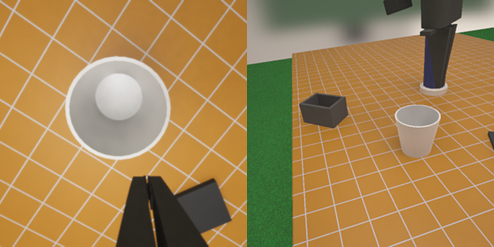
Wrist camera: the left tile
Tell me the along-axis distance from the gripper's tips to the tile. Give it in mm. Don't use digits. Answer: one hundred forty-six millimetres
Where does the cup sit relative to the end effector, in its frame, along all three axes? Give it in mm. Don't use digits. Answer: left twenty-six millimetres, then up twenty-six millimetres, then forward one hundred forty-one millimetres
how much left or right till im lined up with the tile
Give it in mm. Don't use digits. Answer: right ninety-five millimetres
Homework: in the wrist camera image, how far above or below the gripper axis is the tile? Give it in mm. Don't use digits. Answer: down one hundred fifteen millimetres
